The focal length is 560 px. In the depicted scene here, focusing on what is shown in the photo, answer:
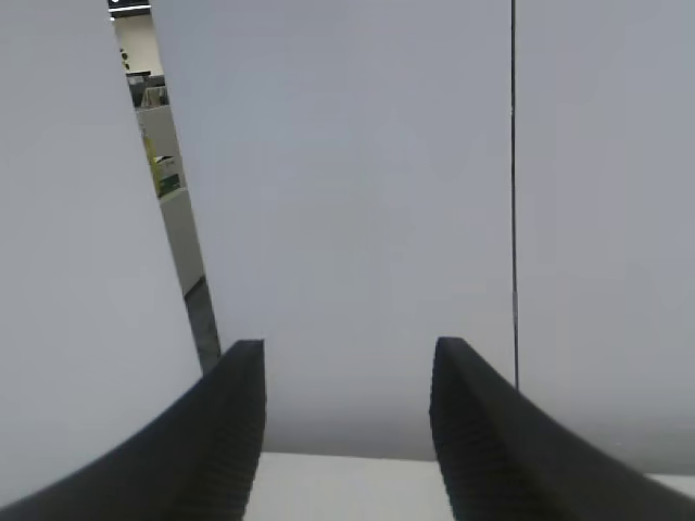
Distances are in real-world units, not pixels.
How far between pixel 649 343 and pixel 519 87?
1.101ft

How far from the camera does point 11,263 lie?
0.459 metres

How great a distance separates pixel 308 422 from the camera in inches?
30.76

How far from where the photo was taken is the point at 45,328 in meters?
0.493

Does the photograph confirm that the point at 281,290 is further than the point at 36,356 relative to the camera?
Yes

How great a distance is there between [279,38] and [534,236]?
1.112 ft

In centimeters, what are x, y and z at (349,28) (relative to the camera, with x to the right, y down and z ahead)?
(-0.3, -21.1, 54.5)

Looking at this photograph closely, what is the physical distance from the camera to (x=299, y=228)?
0.647 meters

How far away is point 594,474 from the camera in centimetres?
6.9

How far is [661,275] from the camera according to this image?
1.971 feet

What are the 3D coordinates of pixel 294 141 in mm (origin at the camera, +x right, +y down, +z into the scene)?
(-62, -111, 602)

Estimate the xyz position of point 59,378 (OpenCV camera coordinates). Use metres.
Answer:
(-0.266, 0.122, 0.507)

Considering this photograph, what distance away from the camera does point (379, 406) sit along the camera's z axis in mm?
746

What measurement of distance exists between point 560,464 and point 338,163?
54.8 centimetres

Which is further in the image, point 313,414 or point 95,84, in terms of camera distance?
point 313,414

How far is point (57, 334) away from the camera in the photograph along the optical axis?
50.5 cm

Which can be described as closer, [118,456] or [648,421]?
[118,456]

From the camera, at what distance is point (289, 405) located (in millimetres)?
774

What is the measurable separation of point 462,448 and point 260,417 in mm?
42

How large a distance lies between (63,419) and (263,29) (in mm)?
417

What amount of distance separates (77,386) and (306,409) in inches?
12.84

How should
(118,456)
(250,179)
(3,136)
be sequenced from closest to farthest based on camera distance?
(118,456), (3,136), (250,179)

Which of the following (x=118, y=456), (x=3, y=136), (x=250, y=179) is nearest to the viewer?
(x=118, y=456)
